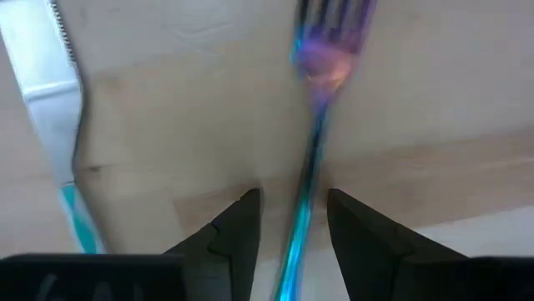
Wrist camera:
the fork lateral side vs the fingertips = right
the fork vertical displacement from TCP boresight, wrist camera (cm; use signs: + is up) = 6.5
the fork distance to camera (cm) = 8.7
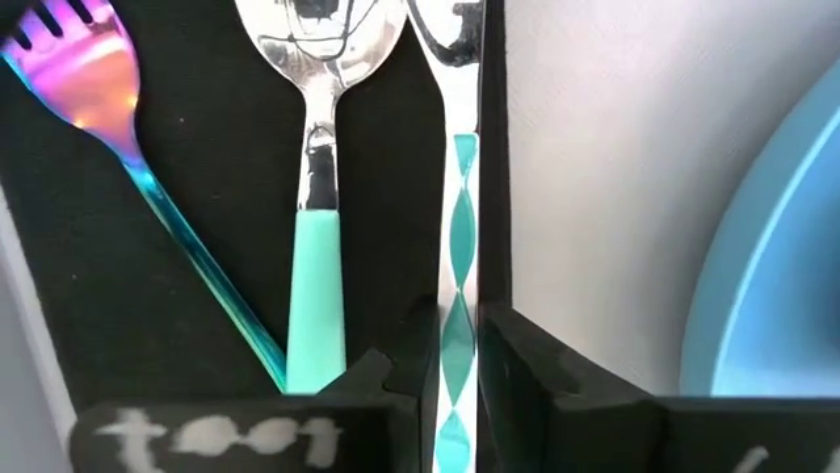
the pink-tined fork lateral side vs the fingertips = left
the black napkin near x=150, y=346 vertical displacement from TCP boresight, wrist camera (cm; count up as positive) = -1.0
the black napkin near x=150, y=346 distance to camera (cm) = 11.3
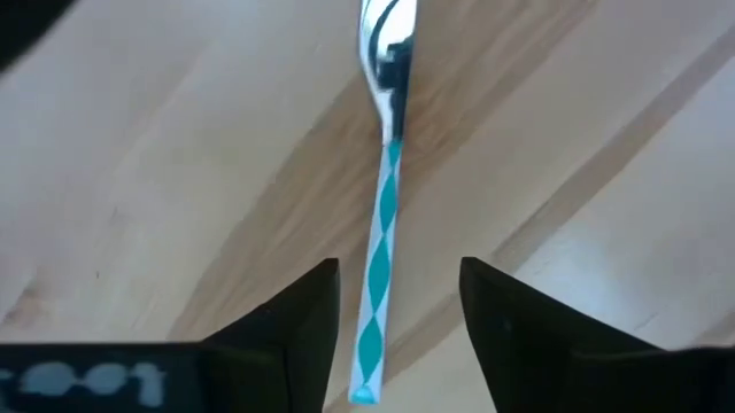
the teal-handled utensil vertical displacement from TCP boresight, wrist camera (cm; use signs: + is up) = 6.4
the teal-handled utensil distance to camera (cm) = 12.8
